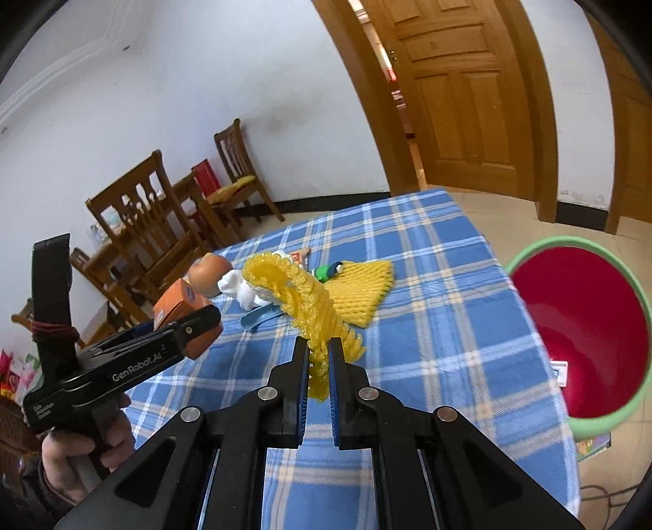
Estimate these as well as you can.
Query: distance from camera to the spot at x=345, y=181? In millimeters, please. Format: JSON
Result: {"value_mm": 1548}
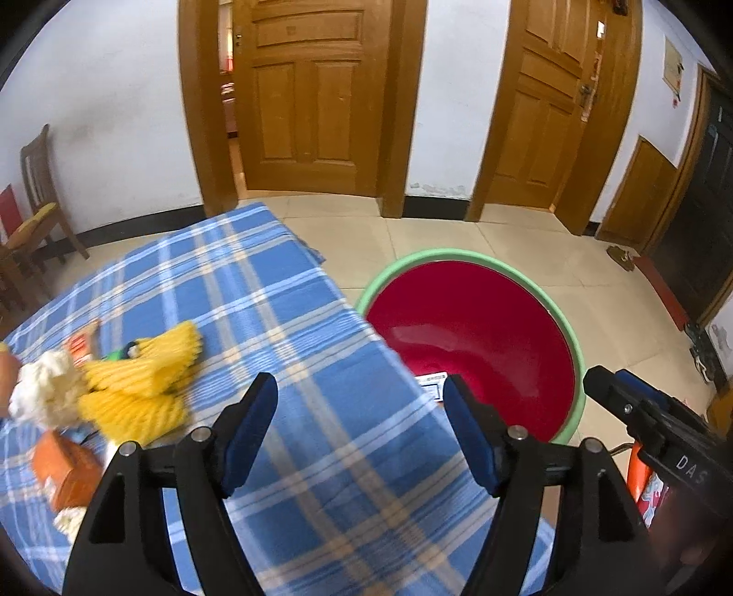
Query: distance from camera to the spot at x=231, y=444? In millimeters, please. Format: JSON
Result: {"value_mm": 64}
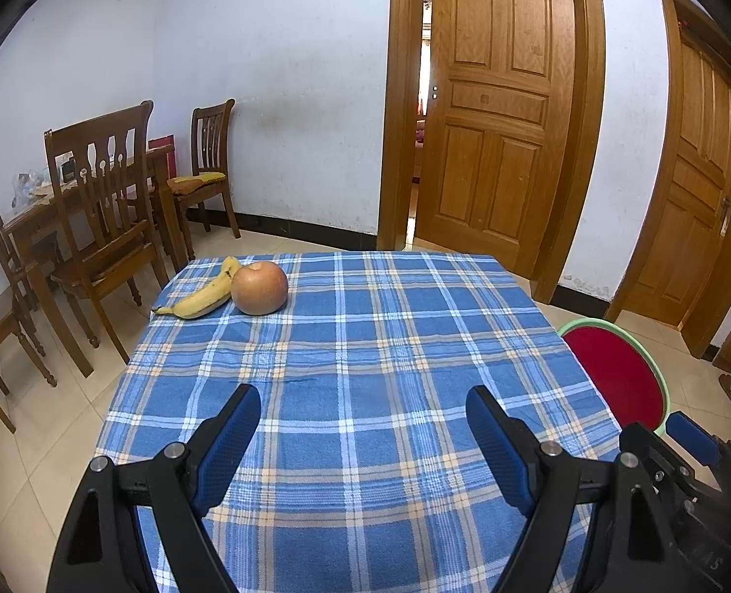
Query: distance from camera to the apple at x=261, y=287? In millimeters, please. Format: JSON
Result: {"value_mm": 334}
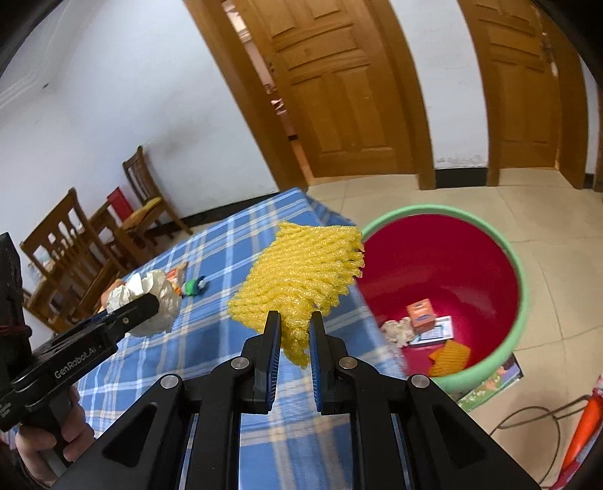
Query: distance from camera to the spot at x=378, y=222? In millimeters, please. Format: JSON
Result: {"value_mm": 307}
